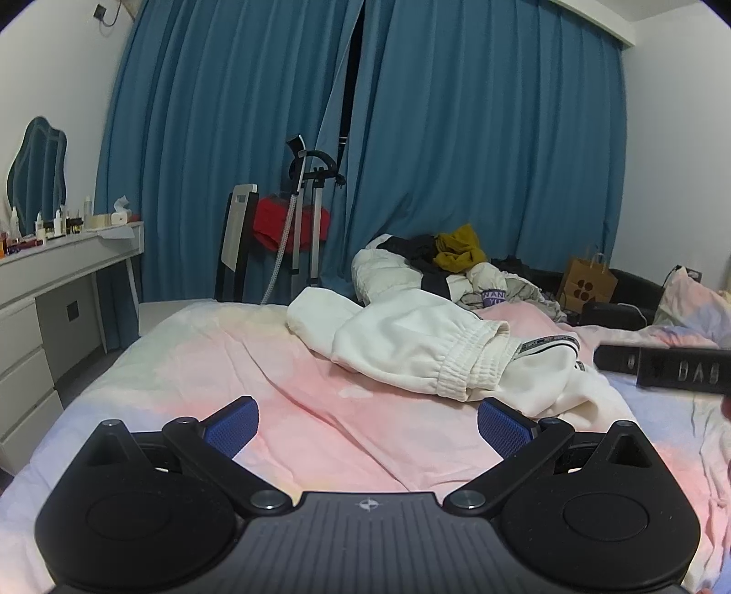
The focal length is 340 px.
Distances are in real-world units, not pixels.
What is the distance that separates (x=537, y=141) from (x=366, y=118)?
104.8cm

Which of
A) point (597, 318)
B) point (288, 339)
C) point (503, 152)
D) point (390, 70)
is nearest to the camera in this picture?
point (288, 339)

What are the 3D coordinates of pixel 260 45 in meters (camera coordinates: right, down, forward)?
(-0.557, -1.441, 1.348)

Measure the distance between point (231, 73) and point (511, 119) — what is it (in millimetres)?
1584

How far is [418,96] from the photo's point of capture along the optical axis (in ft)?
5.093

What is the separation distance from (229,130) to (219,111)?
12.7cm

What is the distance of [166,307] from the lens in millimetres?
1433

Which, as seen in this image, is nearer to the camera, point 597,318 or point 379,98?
point 597,318

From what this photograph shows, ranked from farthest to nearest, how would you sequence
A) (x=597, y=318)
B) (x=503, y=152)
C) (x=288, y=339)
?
1. (x=503, y=152)
2. (x=597, y=318)
3. (x=288, y=339)

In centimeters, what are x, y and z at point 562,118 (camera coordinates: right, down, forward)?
(124.8, -127.5, 168.3)

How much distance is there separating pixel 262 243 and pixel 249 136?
58.3 cm

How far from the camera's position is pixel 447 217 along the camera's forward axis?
6.016 ft

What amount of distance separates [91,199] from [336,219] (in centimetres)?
149.6

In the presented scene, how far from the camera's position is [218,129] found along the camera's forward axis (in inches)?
59.46

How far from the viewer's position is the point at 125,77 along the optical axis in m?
1.263

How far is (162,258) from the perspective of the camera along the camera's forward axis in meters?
1.748

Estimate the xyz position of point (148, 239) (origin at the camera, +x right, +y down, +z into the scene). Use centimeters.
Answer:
(-126.1, -46.2, 169.6)

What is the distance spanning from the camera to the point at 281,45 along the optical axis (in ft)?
4.480

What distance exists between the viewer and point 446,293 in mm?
1381

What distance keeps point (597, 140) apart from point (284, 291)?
2285mm

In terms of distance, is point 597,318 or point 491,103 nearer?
point 597,318

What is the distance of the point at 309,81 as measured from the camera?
1.488m

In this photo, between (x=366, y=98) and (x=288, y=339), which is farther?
(x=366, y=98)
